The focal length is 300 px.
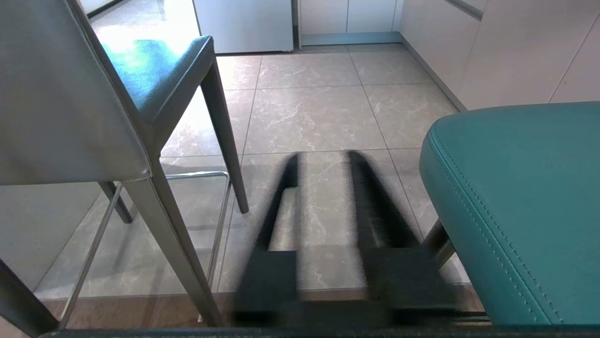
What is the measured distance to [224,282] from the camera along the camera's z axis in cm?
83.7

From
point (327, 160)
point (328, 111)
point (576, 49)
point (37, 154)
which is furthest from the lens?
point (328, 111)

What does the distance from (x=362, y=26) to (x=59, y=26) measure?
7.027 ft

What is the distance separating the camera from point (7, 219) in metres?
0.760

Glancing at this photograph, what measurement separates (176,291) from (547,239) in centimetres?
85.0

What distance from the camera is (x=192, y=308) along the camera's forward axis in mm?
783

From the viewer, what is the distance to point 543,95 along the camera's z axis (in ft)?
2.896

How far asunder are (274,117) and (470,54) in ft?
2.970

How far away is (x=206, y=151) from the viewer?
1299mm

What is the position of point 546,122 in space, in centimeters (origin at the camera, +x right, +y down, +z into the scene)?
(23.8, -4.7, 28.7)

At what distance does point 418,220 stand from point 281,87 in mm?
1113

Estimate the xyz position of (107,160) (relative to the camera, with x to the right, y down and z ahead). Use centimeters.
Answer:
(-22.4, -1.2, 34.4)

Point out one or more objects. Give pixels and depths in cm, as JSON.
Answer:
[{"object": "teal stool", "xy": [520, 207], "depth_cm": 21.4}]

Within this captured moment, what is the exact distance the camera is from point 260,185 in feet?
3.696

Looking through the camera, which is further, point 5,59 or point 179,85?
point 179,85

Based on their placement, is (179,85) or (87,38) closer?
(87,38)

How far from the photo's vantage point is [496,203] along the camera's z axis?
223 millimetres

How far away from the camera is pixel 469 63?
1261 mm
